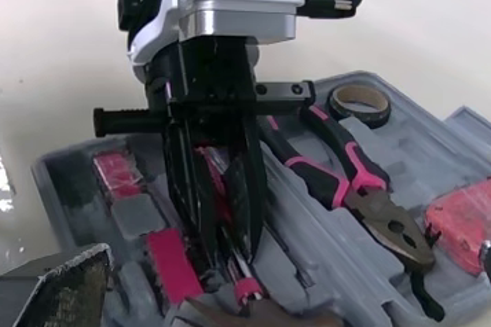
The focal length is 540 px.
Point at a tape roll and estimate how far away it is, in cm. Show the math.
Location: (363, 100)
Edges: (328, 94), (389, 111)
Apparent size = sqrt((389 - 328)^2 + (111 - 94)^2) = 63 px
Physical size ≈ 4.1 cm
Distance from the camera = focal length * physical size / apparent size = 540 * 4.1 / 63 = 35.1 cm
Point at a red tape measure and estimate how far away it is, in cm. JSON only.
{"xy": [487, 216], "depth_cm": 28.2}
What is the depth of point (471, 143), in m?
0.336
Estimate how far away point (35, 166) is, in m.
0.316
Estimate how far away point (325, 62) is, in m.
0.439
